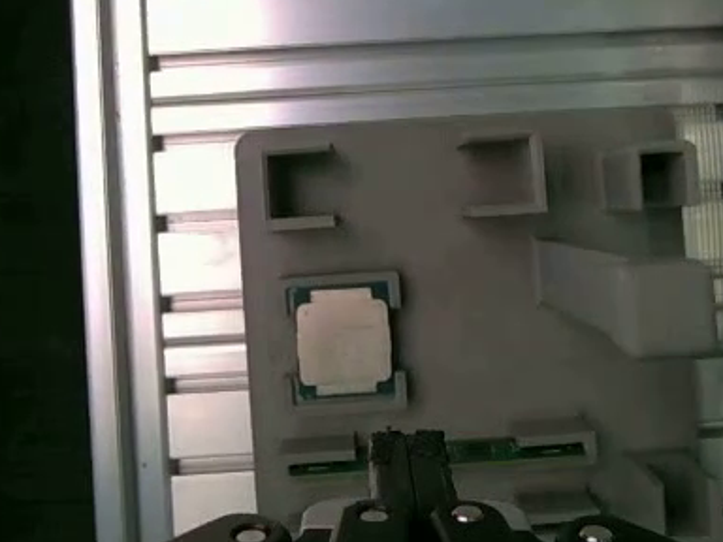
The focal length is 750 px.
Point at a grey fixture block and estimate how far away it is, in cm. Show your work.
Pixel: (650, 305)
Edges: (618, 347), (630, 259)
Apparent span = √((630 - 618)² + (347 - 259)²) = 89 px
True span ≈ 2.8 cm
Distance = focal length · true span / apparent span = 750 · 2.8 / 89 = 23.6 cm
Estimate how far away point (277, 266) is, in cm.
36.3
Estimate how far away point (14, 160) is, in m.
1.191
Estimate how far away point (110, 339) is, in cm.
36.5
